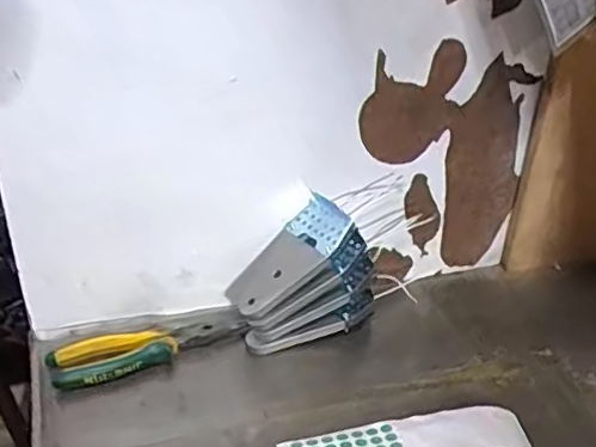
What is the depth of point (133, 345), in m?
0.632
